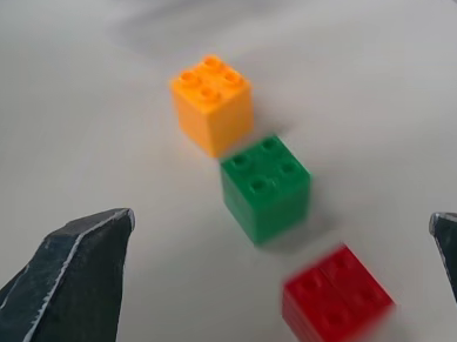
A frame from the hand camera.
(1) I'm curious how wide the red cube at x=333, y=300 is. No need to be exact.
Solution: roughly 4 cm
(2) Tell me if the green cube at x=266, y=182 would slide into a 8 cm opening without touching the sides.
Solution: yes
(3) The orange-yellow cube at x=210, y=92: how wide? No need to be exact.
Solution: roughly 5 cm
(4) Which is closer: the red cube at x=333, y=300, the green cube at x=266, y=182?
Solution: the red cube
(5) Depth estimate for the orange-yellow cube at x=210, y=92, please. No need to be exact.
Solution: roughly 23 cm
